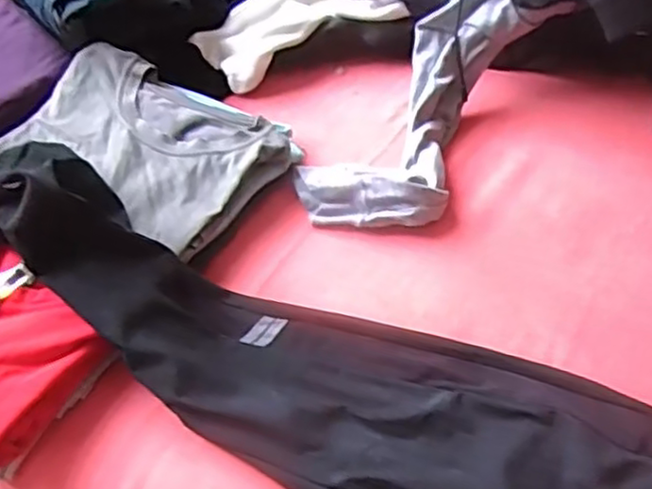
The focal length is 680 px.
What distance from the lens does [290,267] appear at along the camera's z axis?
72.3 centimetres

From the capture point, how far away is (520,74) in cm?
91.9

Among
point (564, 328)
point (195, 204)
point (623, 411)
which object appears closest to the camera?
point (623, 411)

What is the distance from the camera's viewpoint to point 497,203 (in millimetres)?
771

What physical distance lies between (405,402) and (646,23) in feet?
1.701

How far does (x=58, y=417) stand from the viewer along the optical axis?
23.52 inches

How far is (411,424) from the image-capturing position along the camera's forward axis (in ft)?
1.902

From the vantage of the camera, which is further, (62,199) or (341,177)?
(341,177)

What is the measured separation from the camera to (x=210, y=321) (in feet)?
2.126

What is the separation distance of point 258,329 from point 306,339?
0.153 feet

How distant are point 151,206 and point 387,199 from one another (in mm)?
240

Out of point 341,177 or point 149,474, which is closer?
point 149,474

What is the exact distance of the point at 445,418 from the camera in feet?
1.904

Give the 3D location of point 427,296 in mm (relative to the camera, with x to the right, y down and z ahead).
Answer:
(107, 56, 691)

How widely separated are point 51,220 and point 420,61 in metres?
0.475

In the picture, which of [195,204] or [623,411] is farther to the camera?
[195,204]

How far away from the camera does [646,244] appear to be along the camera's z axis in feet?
2.403

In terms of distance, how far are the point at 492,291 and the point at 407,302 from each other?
3.43 inches

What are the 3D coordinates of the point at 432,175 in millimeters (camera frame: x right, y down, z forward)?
(119, -71, 750)

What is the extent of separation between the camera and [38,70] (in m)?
0.834

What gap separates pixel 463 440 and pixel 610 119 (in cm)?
50.9

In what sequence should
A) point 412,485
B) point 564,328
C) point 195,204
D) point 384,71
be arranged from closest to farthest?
point 412,485
point 564,328
point 195,204
point 384,71

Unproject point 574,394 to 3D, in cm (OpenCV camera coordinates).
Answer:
(22.4, 13.5, 58.5)
